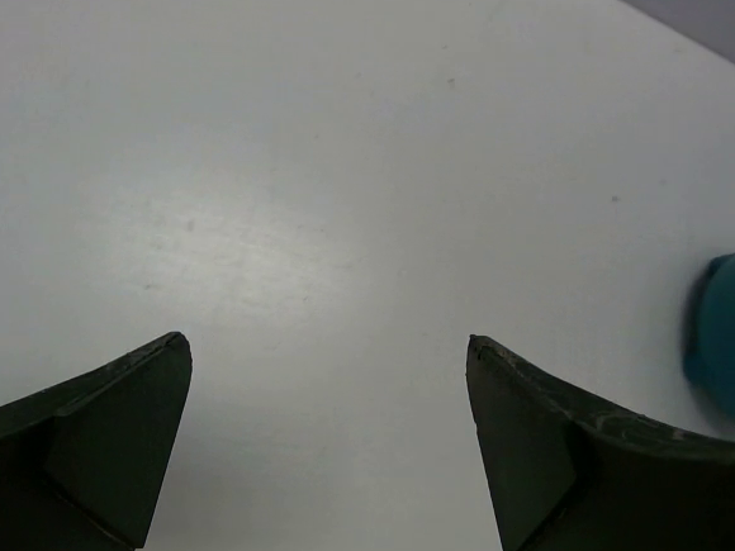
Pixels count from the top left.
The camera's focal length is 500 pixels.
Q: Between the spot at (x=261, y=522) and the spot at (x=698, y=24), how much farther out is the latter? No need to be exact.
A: The spot at (x=698, y=24) is 22 cm farther back.
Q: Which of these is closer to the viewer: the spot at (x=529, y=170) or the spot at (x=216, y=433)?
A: The spot at (x=216, y=433) sits closer.
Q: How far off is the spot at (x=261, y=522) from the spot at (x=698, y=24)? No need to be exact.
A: Looks like 66 cm.
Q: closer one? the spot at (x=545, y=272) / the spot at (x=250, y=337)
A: The spot at (x=250, y=337).
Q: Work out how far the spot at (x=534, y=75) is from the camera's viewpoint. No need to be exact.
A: Roughly 49 cm from the viewpoint.
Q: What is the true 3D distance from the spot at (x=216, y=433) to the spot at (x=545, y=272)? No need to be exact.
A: 32 cm
